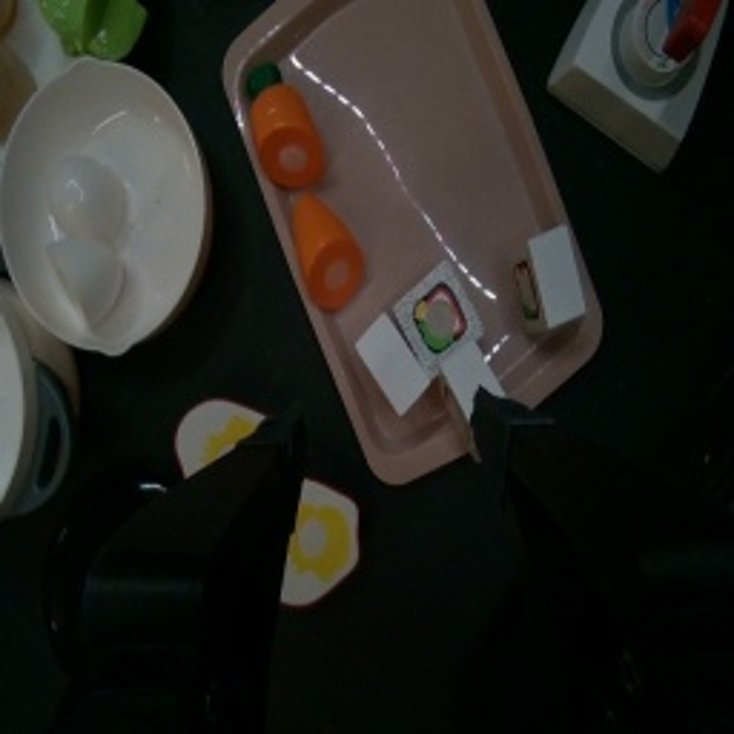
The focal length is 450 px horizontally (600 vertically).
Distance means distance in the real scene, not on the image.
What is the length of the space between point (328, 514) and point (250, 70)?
19.9 cm

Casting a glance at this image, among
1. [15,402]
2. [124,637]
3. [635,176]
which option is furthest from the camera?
[635,176]

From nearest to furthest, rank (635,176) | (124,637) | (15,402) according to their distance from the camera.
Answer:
1. (124,637)
2. (15,402)
3. (635,176)

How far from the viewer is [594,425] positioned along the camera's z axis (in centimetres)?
26.4

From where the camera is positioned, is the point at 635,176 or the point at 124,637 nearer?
the point at 124,637

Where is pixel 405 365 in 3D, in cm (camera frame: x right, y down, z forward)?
(2.0, 0.0, 24.5)

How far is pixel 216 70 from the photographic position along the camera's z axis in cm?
27.4

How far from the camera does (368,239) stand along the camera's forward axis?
0.879ft

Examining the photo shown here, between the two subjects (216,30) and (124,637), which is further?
(216,30)

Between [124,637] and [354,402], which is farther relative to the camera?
[354,402]

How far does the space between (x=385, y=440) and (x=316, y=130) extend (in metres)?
0.137

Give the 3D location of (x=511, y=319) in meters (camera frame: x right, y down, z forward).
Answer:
(0.084, -0.020, 0.265)

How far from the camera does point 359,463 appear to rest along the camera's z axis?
0.880 feet

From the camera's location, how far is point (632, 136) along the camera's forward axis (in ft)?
0.834

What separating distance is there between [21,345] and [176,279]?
0.262ft

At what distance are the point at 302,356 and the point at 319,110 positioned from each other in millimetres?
112

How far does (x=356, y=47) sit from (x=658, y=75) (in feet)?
0.548

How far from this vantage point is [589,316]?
259 millimetres

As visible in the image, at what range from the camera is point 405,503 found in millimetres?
267

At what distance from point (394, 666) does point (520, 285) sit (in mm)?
183

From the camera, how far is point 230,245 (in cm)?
27.3

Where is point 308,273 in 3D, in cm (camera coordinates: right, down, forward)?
(-3.3, -3.7, 24.2)

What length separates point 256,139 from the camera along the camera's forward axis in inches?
9.71
